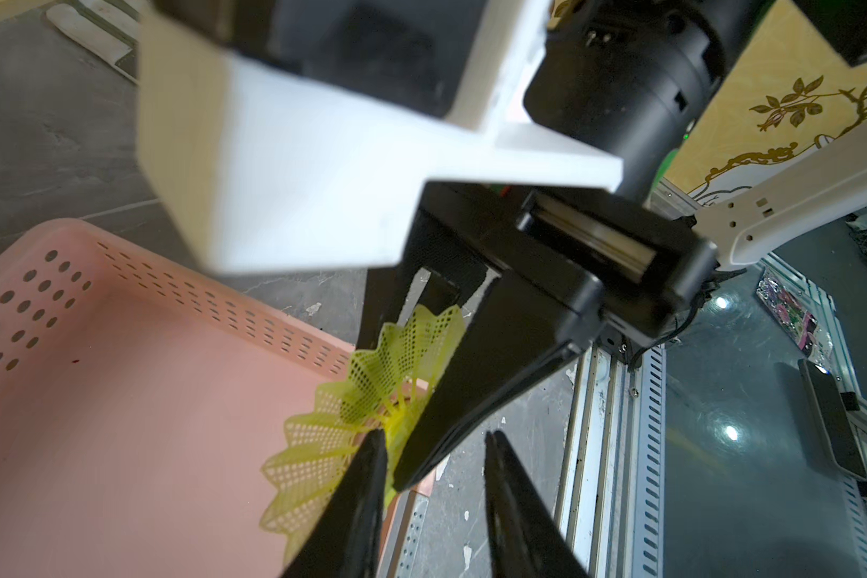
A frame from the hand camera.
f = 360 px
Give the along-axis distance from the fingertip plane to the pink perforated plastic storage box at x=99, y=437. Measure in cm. 10.6 cm.
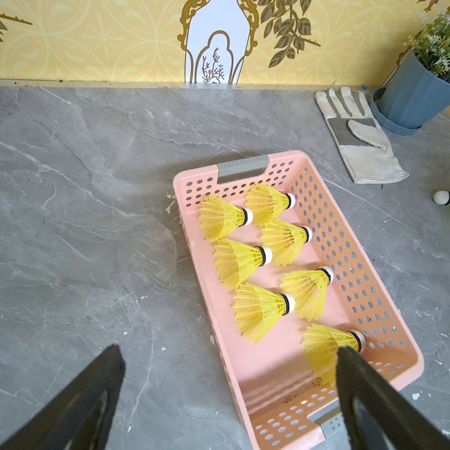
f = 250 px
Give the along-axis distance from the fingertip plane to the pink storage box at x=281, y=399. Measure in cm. 11.7 cm.
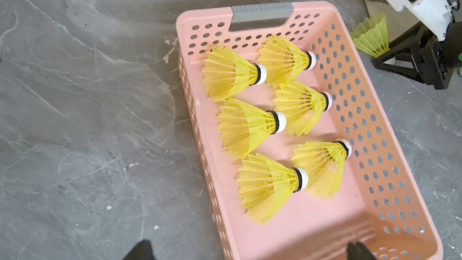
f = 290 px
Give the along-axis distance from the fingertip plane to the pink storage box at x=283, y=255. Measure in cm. 14.7 cm.
